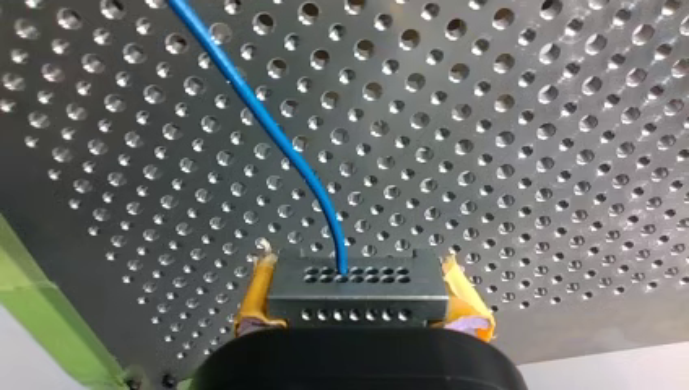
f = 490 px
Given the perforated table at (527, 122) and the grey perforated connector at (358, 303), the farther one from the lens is the perforated table.
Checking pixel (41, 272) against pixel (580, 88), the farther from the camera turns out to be pixel (41, 272).
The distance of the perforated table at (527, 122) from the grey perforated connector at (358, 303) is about 6.8 inches.
